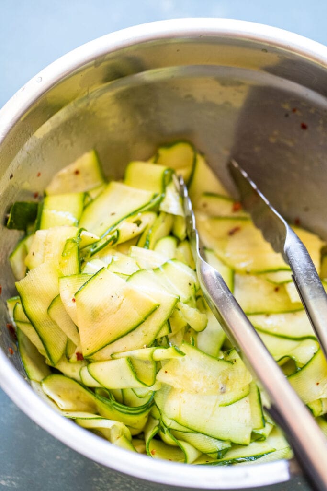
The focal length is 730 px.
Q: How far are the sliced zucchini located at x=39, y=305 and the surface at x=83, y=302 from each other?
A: About 3.3 centimeters apart.
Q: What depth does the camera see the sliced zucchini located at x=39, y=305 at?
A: 48.1 centimeters or so.
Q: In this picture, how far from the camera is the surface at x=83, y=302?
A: 46.8 centimeters, roughly.
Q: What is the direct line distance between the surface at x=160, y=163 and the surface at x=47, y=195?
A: roughly 9.8 centimeters
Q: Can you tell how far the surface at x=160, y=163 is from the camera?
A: I'd say 58.2 centimeters.
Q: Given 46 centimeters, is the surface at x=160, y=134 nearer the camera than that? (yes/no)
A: no
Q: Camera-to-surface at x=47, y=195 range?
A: Looks like 53.9 centimeters.
